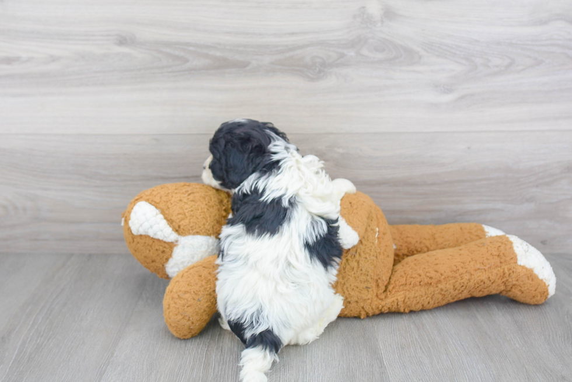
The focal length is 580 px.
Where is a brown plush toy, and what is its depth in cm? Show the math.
Location: (362, 270)
Edge pixels: (128, 244), (554, 276)
Apparent span = √((554 - 128)² + (276 - 244)²) = 427 px
Physical span ≈ 66.0 cm
Distance = focal length · physical span / apparent span = 580 · 66.0 / 427 = 89.6 cm
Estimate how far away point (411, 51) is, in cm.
101.0
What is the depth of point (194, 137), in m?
1.05
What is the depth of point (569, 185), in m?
1.08
